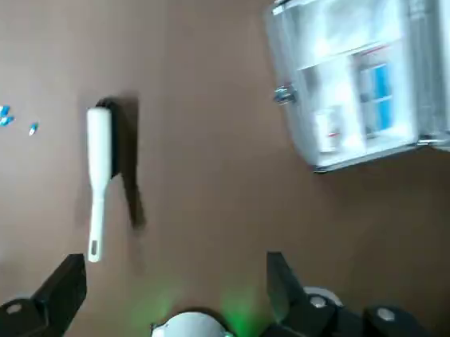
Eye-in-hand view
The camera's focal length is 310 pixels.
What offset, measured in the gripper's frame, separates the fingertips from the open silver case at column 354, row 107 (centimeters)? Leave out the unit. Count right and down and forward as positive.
(23.6, -7.8, 29.9)
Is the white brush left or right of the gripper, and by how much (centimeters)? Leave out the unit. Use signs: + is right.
-16.6
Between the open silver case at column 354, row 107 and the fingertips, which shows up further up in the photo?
the open silver case at column 354, row 107
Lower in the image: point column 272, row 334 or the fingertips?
point column 272, row 334
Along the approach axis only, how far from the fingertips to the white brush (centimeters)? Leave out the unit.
38.7
